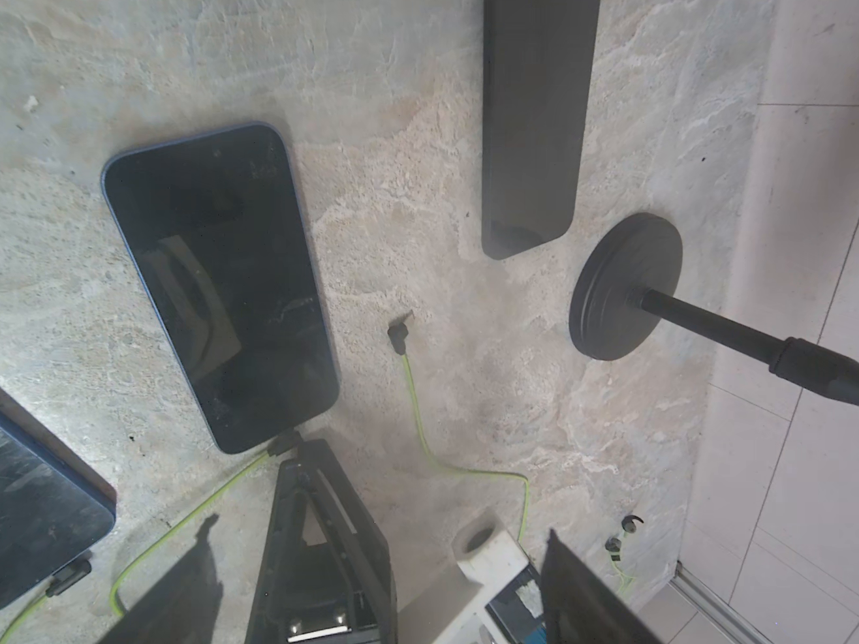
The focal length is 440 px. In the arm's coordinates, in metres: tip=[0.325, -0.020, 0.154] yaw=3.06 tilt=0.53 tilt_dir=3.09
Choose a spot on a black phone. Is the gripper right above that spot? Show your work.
Black phone: at (202, 194)
Going straight down, the gripper lands at: (239, 303)
Offset right in the image ≈ -0.008 m
Offset up in the image ≈ 0.048 m
Image right, in the arm's axes = (cos(yaw), sin(yaw)) = (cos(3.06), sin(3.06)) = (-0.997, 0.082)
Image up, in the arm's axes = (-sin(yaw), cos(yaw)) = (-0.082, -0.997)
Move = offset right × image right + offset up × image up = -0.008 × (-0.997, 0.082) + 0.048 × (-0.082, -0.997) = (0.004, -0.049) m
New position = tip + move = (0.325, -0.020) + (0.004, -0.049) = (0.329, -0.069) m
Length of the move = √(0.004² + (-0.049)²) = 0.049 m
Lined up (within 0.02 m)? 0.049 ≥ 0.02, so no
